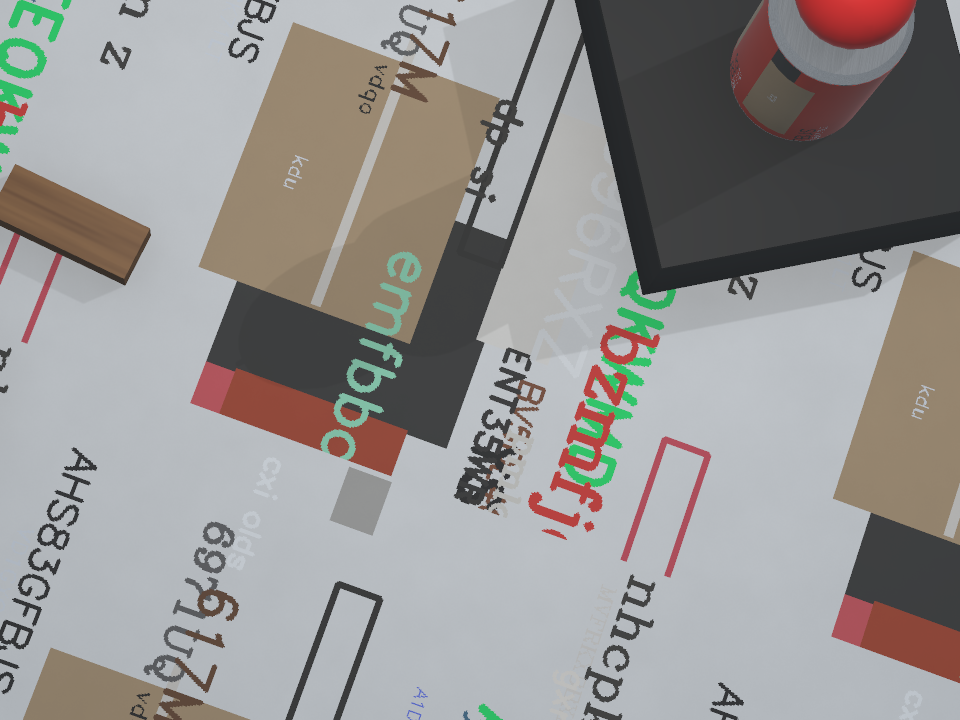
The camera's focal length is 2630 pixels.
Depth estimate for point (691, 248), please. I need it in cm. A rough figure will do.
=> It's roughly 139 cm from the lens.
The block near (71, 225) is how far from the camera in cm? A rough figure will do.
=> The block near (71, 225) sits about 141 cm away.
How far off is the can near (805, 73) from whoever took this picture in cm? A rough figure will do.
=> Somewhere near 130 cm.
